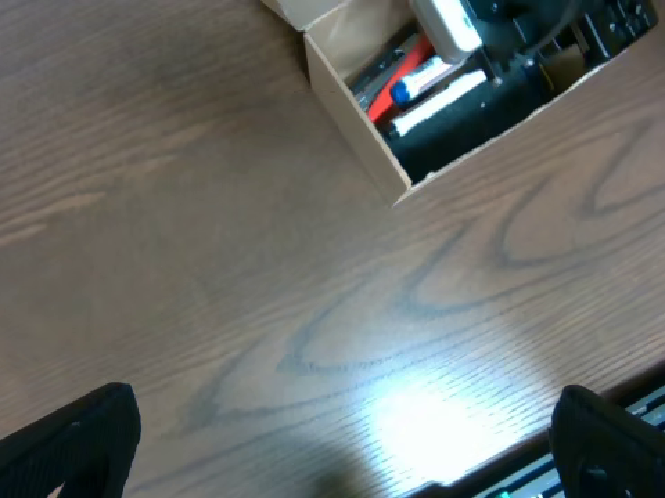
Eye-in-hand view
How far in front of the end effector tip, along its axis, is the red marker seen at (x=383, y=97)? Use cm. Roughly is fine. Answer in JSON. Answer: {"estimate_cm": 34}
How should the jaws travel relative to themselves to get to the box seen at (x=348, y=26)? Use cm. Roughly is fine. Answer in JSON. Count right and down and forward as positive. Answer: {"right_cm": 1, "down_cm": -7, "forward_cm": 32}
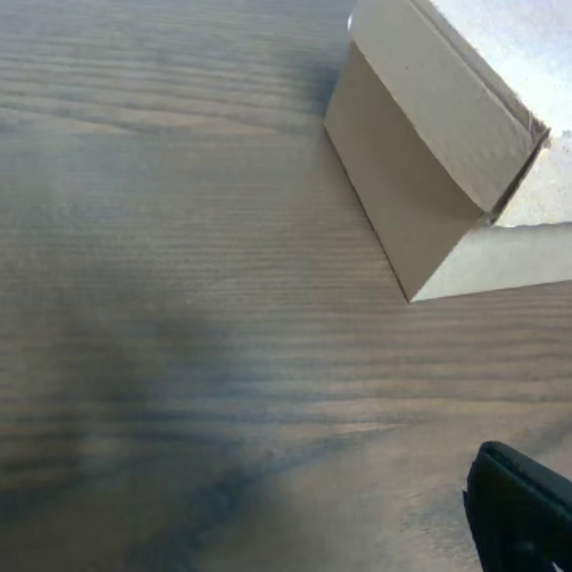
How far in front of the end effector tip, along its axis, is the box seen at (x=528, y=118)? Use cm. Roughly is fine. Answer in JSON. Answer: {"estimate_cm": 11}
